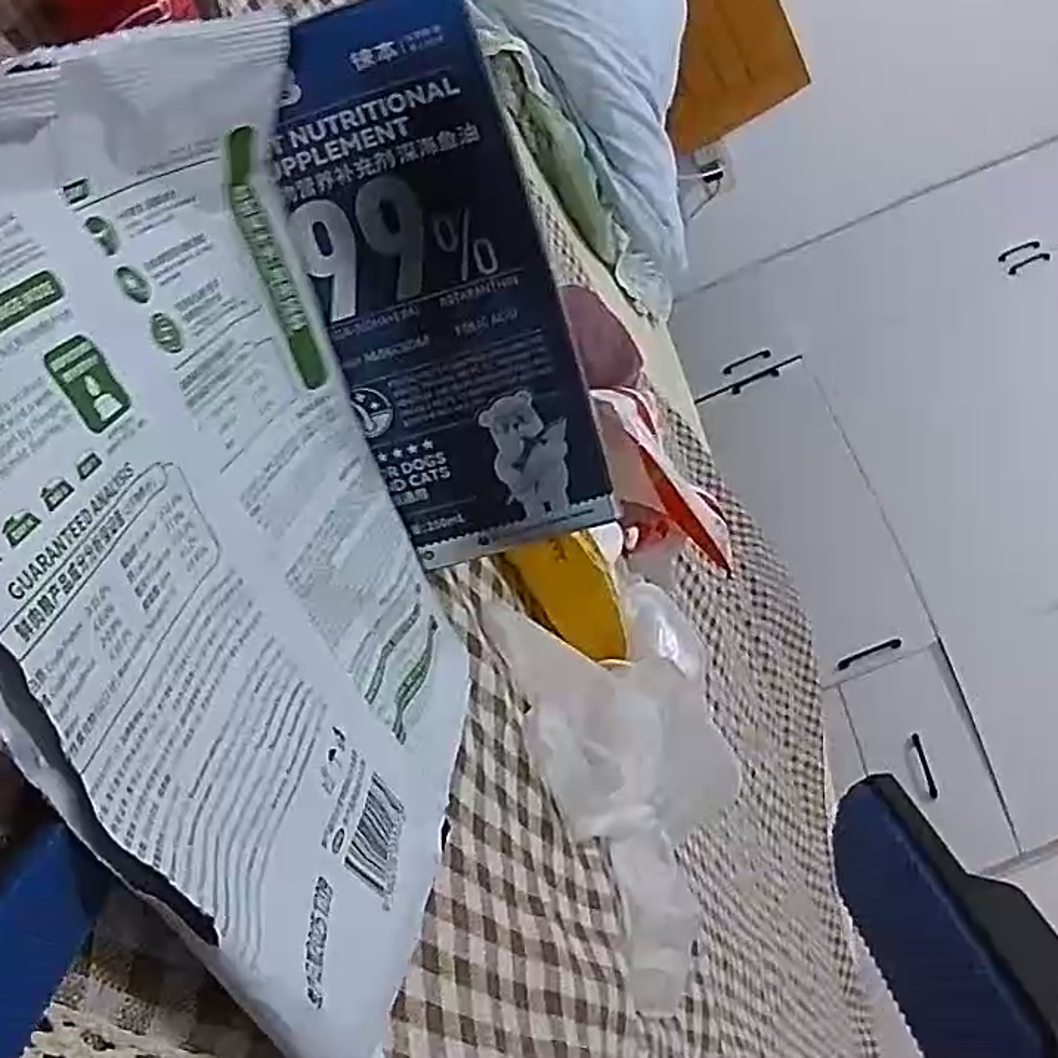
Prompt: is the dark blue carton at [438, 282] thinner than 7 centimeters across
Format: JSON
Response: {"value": true}

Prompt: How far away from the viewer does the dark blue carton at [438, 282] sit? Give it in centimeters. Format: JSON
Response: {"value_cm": 19.0}

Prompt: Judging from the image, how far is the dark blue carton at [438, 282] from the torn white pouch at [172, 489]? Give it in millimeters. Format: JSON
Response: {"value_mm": 79}

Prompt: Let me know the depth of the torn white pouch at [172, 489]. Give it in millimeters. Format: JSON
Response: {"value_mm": 142}

